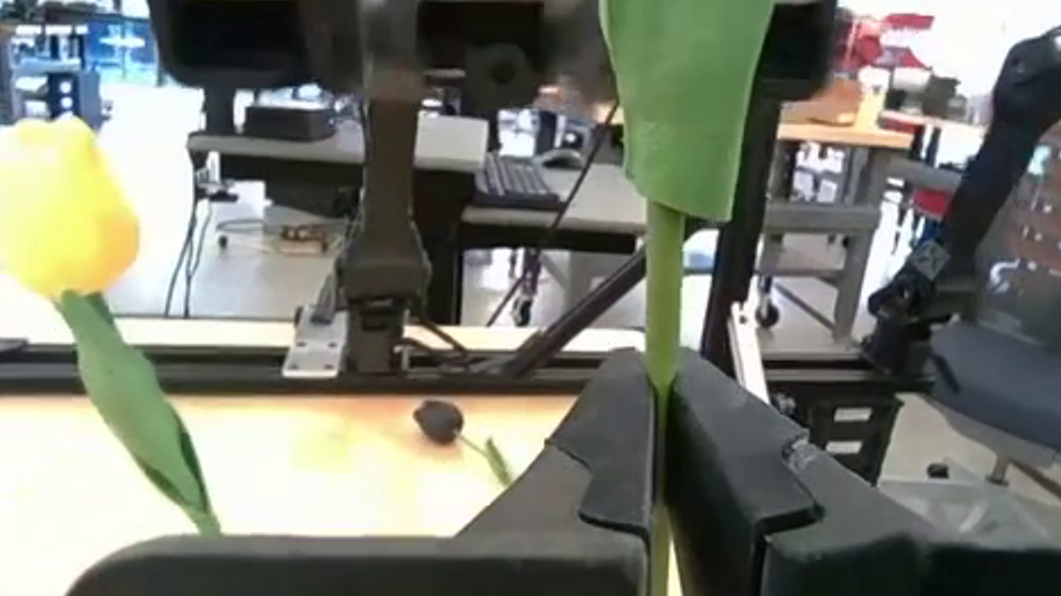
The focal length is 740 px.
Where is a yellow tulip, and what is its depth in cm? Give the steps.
Location: (64, 214)
Opposite edges: (52, 124), (74, 290)
Size in the image = √((74 − 52)² + (290 − 124)²) = 167 px
Physical size ≈ 4.1 cm
Depth = focal length × physical size / size in the image = 740 × 4.1 / 167 = 18.2 cm
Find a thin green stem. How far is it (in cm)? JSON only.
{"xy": [663, 218], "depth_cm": 9.5}
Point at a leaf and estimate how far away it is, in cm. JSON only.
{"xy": [119, 377], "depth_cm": 20.1}
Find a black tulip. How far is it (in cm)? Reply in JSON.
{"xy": [436, 415], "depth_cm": 65.2}
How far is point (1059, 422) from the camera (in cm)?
165.7
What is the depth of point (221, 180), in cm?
119.0
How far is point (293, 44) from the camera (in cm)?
19.8
